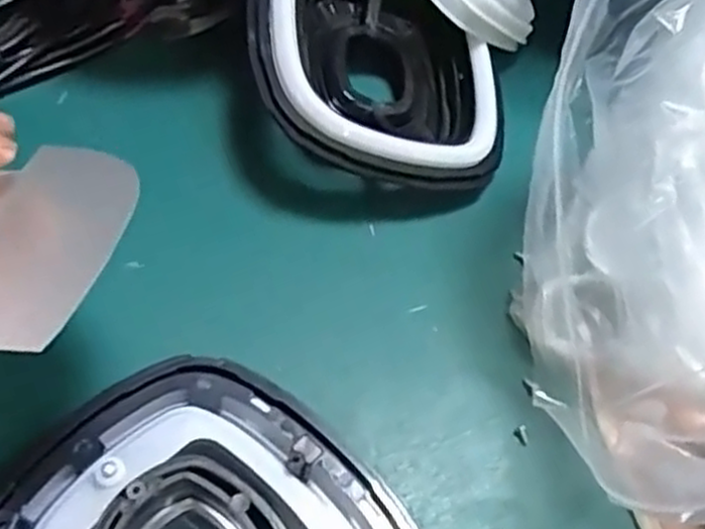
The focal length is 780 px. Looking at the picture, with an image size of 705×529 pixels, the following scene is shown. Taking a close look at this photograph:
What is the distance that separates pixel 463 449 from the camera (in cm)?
31.1

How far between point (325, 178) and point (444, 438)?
0.135 metres

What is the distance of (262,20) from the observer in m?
0.347

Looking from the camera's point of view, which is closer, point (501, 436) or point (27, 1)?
point (501, 436)

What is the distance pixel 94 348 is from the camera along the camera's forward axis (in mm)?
310

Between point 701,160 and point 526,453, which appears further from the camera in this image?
point 526,453

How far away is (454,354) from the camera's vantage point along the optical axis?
0.335m

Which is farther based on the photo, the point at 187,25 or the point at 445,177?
the point at 187,25

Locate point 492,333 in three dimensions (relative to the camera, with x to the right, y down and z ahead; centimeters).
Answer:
(6.2, 3.0, 34.1)

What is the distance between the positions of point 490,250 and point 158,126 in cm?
16.8

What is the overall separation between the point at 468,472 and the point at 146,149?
0.208 m

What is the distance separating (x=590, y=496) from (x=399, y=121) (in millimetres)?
190

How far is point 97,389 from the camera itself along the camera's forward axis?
0.299 meters

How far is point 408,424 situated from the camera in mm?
316

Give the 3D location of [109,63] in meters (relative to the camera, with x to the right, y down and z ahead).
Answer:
(-0.122, -0.102, 0.401)

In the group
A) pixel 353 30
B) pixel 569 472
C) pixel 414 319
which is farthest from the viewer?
pixel 353 30

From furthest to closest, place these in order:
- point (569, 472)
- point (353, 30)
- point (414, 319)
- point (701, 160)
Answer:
point (353, 30) → point (414, 319) → point (569, 472) → point (701, 160)

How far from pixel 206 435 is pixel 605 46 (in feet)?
0.717

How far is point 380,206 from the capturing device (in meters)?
0.370

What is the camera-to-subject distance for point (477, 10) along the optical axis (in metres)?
0.385

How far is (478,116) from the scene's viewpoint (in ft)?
1.217

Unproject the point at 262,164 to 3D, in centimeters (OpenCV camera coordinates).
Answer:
(-4.2, -4.7, 37.2)

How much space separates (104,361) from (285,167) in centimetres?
12.3
